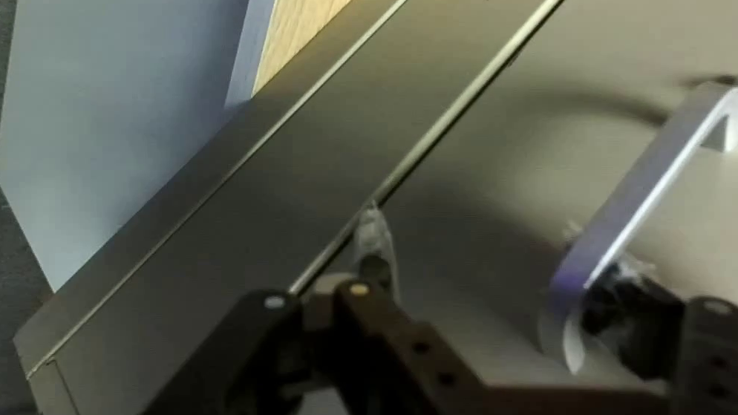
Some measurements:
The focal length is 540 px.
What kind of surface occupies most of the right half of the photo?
A smooth, greyish panel

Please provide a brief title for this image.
Robot gripper near a metal handle

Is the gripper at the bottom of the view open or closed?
The gripper is open, with its two fingers spread apart.

Estimate the distance from the camera to the metal handle at x=642, y=185.
About 0.143 metres

For my depth test, please say which of the spot at pixel x=609, y=290 and the spot at pixel x=581, y=399 is the farther object.
The spot at pixel x=609, y=290

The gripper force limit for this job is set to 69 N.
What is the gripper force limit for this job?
69 N

how far away is the metal handle at x=642, y=185 from the spot at pixel x=581, y=399
About 0.072 metres

Identify the one closer to the camera: the spot at pixel x=253, y=281 or the spot at pixel x=615, y=168.
The spot at pixel x=615, y=168

